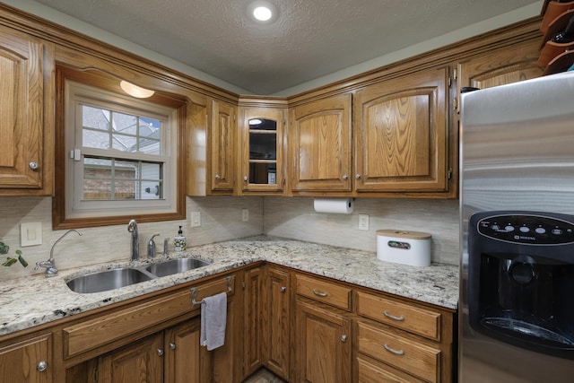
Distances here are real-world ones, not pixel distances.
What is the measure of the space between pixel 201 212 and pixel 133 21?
1.40 meters

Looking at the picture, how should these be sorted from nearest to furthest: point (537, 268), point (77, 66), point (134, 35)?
point (537, 268), point (77, 66), point (134, 35)

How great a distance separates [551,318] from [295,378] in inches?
57.3

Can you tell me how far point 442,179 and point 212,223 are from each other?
1.81 meters

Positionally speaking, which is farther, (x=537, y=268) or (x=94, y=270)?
(x=94, y=270)

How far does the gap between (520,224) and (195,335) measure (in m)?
1.63

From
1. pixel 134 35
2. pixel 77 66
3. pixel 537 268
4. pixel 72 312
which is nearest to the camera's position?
pixel 537 268

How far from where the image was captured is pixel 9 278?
1345 mm

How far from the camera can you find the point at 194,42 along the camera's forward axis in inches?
71.1

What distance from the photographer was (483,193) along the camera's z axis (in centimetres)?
91

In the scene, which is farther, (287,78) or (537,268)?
(287,78)

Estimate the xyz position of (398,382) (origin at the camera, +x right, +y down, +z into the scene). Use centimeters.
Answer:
(55, 95, 128)

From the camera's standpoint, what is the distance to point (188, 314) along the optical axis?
1460 millimetres

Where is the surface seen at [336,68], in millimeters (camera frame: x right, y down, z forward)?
(424, -1047, 2191)

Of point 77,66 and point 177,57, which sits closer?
point 77,66

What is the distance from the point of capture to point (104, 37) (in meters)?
1.68

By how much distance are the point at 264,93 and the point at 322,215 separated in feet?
4.70

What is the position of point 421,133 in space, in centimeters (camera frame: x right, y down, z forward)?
(78, -34, 150)

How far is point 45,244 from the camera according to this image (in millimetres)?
1447

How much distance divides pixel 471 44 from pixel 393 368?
1.72m

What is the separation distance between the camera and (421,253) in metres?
1.62

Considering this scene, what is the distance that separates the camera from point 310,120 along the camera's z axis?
201 centimetres

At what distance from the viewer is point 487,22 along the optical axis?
62.1 inches
